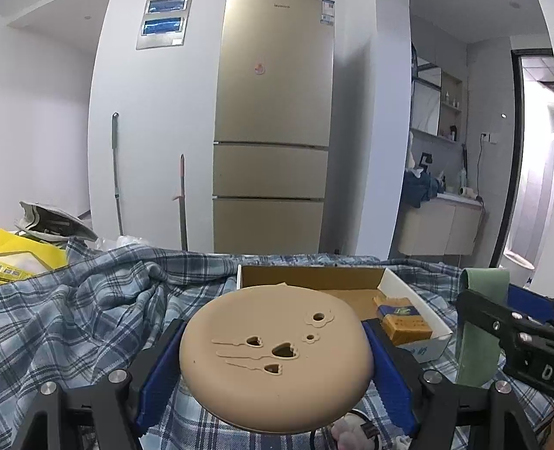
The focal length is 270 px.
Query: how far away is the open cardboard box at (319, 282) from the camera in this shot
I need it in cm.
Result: 39.8 centimeters
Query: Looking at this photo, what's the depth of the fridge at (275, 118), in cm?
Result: 111.9 centimeters
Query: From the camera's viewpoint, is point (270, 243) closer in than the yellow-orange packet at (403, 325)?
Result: no
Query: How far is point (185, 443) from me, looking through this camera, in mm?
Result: 143 millimeters
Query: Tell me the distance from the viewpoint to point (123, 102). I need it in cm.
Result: 138.7 centimeters
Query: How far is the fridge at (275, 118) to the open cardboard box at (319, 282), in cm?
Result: 91.6 centimeters
